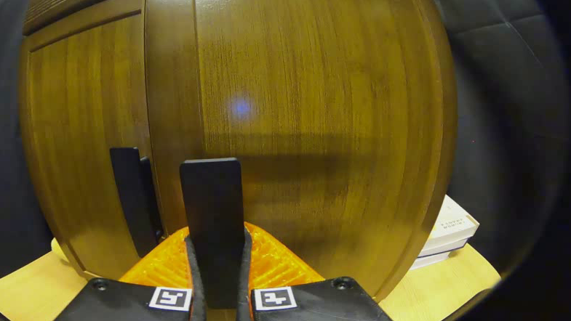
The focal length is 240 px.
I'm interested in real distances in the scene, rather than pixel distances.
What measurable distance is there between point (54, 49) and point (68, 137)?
0.446ft

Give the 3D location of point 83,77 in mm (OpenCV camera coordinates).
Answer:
(-213, -96, 165)

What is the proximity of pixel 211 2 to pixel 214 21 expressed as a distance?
22mm

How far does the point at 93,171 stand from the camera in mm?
200

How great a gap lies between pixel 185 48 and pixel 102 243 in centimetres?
31.1

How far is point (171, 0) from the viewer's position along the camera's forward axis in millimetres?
133

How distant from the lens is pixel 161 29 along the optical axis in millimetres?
142

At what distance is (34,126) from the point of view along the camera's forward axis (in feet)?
0.570

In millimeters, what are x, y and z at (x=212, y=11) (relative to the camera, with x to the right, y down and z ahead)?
(-53, -140, 149)

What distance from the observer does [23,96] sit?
6.13 inches

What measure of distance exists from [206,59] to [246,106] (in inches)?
2.12

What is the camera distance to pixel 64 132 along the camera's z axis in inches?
7.16

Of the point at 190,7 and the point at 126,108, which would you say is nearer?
the point at 190,7

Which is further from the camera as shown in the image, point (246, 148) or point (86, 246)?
point (86, 246)

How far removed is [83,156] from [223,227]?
0.699 feet

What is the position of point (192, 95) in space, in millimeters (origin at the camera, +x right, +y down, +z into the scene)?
(-71, -57, 165)

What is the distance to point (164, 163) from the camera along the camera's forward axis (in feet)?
0.560

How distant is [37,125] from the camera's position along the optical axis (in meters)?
0.174

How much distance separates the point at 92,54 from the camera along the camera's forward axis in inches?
6.24

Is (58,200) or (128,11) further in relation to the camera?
(58,200)

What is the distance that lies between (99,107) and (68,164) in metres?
0.104
